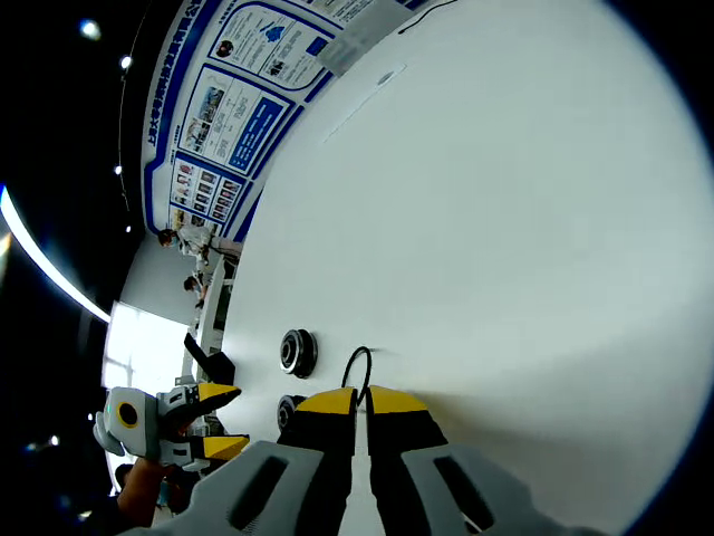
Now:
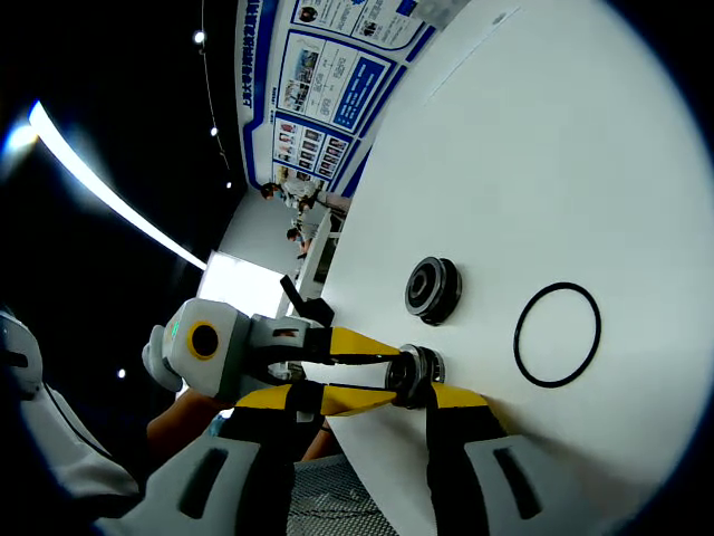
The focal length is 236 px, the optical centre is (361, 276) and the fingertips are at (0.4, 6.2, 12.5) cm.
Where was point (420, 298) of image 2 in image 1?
[288, 361]
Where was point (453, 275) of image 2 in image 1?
[309, 342]
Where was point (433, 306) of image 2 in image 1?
[297, 367]
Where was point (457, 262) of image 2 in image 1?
[313, 331]
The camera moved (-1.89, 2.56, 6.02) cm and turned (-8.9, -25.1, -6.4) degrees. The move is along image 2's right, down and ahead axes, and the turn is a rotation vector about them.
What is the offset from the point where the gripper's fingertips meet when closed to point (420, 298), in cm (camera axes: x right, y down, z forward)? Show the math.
Match in image 1: (288, 361)
Lens distortion: too large to triangulate
Estimated depth: about 14.9 cm
Right of the camera = (x - centre x) * depth / focal length = (420 - 361) * 14.9 / 236 = 3.7 cm
Down from the camera = (y - centre y) * depth / focal length = (298 - 276) * 14.9 / 236 = 1.4 cm
From the fingertips = (right, down, depth) - fingertips = (3.7, 1.4, 14.9) - (0.4, 6.2, 12.5) = (3.3, -4.8, 2.4) cm
Is that point where the fingertips would close? no
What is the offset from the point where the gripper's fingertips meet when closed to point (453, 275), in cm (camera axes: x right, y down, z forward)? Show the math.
Match in image 1: (309, 342)
Lens distortion: too large to triangulate
Estimated depth: about 13.9 cm
Right of the camera: about 5.7 cm
Down from the camera: about -0.1 cm
From the fingertips = (right, down, depth) - fingertips = (5.7, -0.1, 13.9) - (0.4, 6.2, 12.5) = (5.3, -6.3, 1.4) cm
Is that point where the fingertips would close? no
